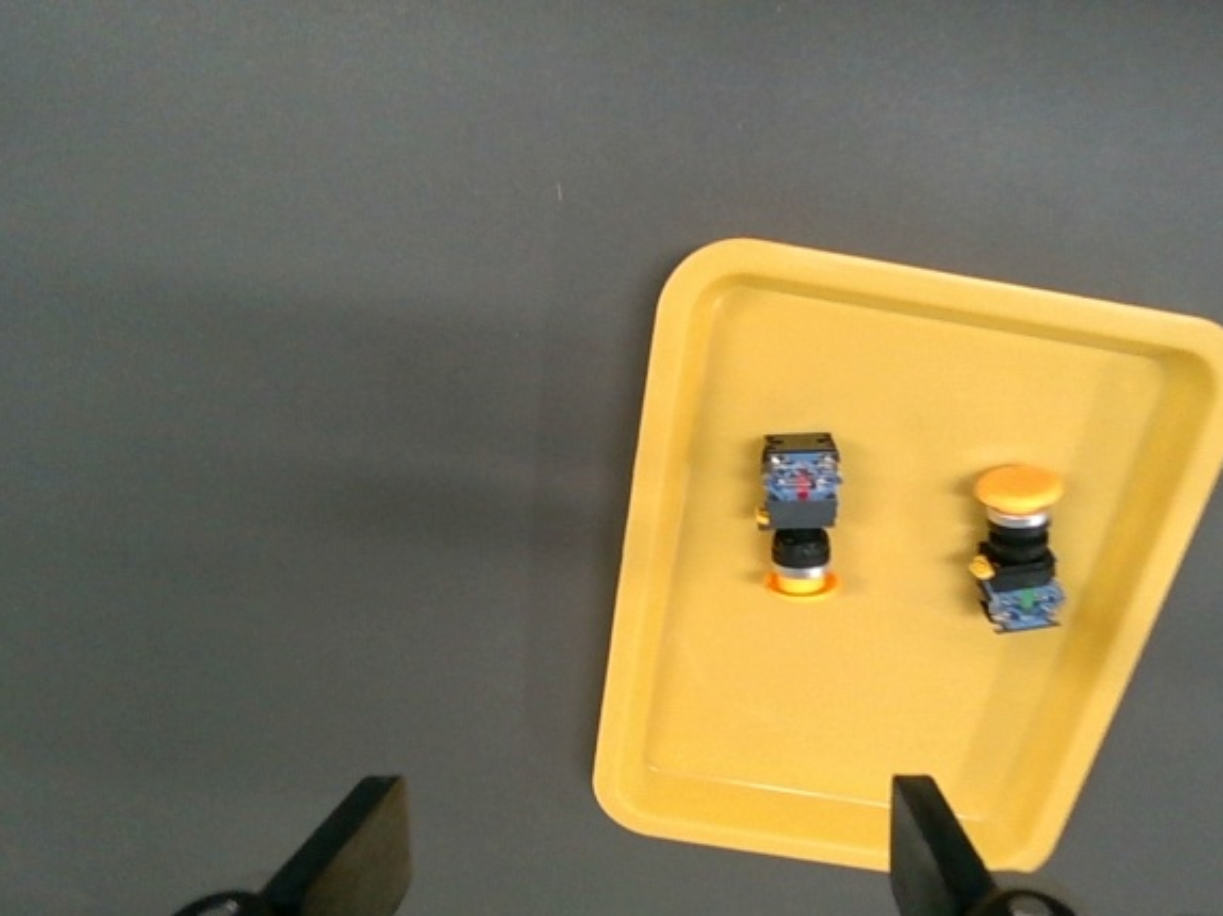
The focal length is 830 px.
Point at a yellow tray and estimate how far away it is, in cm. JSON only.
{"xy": [704, 723], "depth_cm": 47.4}
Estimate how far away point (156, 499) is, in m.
0.44
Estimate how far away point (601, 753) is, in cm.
45.8
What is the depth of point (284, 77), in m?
0.36
